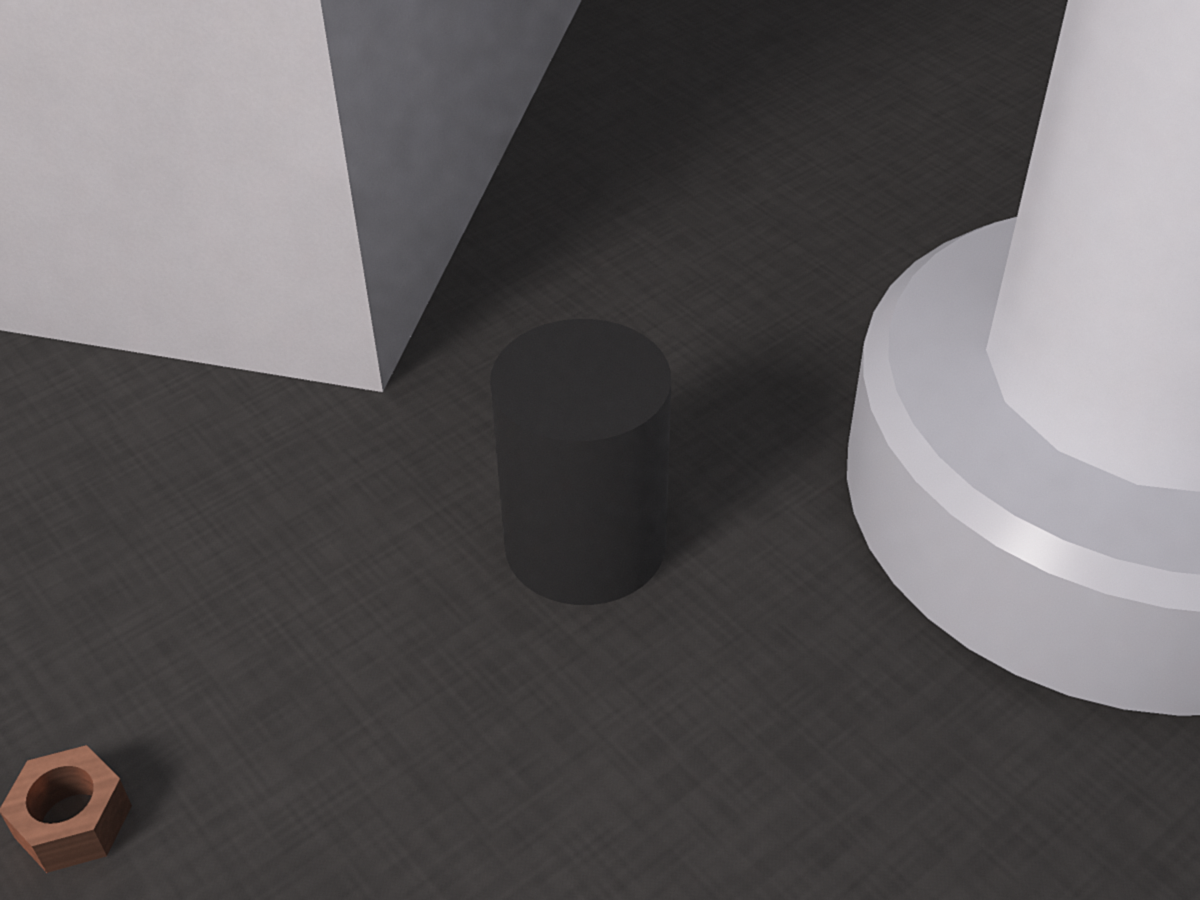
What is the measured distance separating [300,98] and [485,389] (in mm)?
75

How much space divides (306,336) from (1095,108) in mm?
163

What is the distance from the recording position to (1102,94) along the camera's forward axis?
0.206 metres

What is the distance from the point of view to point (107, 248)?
0.297m

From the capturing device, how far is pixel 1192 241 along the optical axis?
0.206m

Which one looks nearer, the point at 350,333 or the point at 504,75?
the point at 350,333

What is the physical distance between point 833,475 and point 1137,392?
0.073 meters

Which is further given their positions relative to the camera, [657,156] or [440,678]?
[657,156]

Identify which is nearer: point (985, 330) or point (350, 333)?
point (985, 330)

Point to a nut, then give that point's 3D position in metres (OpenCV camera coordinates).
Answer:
[56, 786], at (-0.088, 0.054, 0.236)

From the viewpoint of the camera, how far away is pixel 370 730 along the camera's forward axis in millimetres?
248

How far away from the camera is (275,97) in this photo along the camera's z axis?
0.853 feet

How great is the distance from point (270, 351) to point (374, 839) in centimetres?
11.6

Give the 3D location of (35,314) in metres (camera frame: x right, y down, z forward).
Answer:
(-0.122, -0.029, 0.316)

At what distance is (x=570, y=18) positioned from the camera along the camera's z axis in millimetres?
414

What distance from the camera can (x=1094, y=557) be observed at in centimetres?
22.8

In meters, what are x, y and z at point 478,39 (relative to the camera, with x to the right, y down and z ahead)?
(-0.028, -0.094, 0.333)

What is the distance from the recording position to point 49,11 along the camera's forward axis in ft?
0.849
